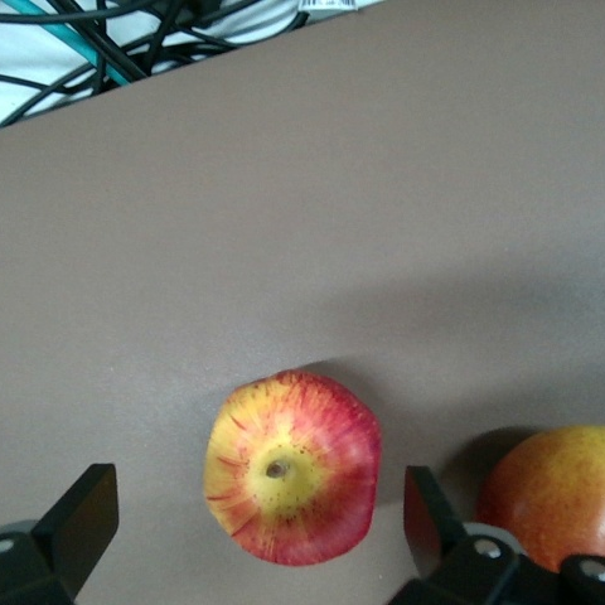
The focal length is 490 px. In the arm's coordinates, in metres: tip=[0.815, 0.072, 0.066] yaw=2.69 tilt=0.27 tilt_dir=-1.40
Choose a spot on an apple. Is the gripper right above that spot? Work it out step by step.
Apple: at (290, 469)
Spot straight below the gripper: (264, 488)
Offset right in the picture: about 0.009 m
Offset up in the picture: about 0.005 m
Picture right, in the arm's axes = (cos(yaw), sin(yaw)) = (cos(2.69), sin(2.69)) = (-0.900, 0.436)
Picture up, in the arm's axes = (-sin(yaw), cos(yaw)) = (-0.436, -0.900)
Move = offset right * picture right + offset up * picture up = 0.009 * (-0.900, 0.436) + 0.005 * (-0.436, -0.900) = (-0.010, -0.001) m
New position = tip + move = (0.815, 0.072) + (-0.010, -0.001) = (0.805, 0.071) m
Distance to move = sqrt((-0.010)^2 + (-0.001)^2) = 0.010 m
Lined up (within 0.02 m)? 0.010 < 0.02, so yes
